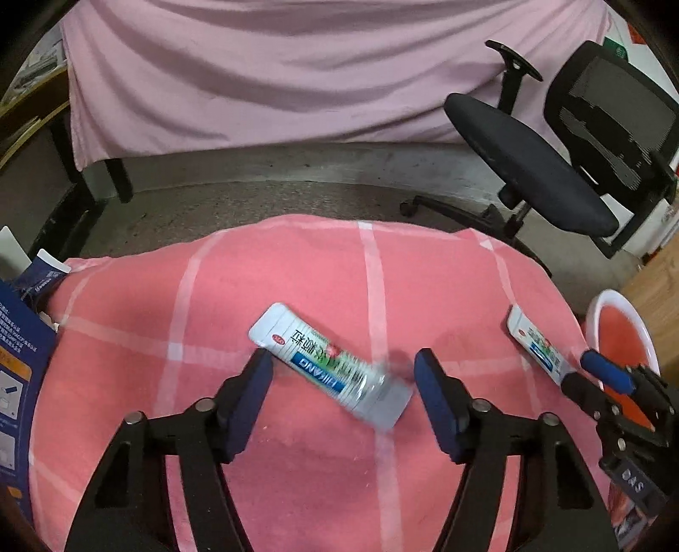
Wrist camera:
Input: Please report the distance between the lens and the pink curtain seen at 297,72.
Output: 52.8 cm
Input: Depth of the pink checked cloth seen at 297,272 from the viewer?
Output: 14.0 cm
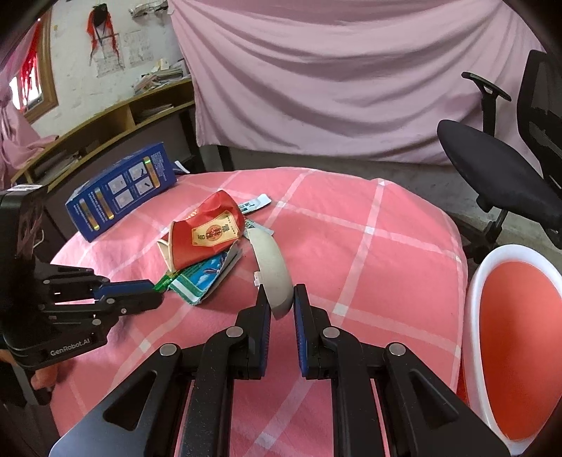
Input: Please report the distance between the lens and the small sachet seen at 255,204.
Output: 25.5 cm
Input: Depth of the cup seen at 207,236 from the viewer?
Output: 19.4 cm
